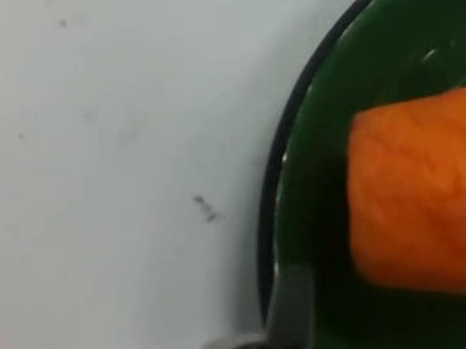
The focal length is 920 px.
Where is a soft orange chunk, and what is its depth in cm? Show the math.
Pixel: (439, 192)
Endpoints: (431, 97), (442, 293)
Span in the image = sqrt((442 - 431)**2 + (293 - 97)**2) = 196 px
Physical span ~ 5.3 cm
Distance from the camera = focal length * physical span / span in the image = 920 * 5.3 / 196 = 24.9 cm
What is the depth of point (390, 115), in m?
0.253
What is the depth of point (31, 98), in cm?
31.1
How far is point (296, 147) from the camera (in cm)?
27.6
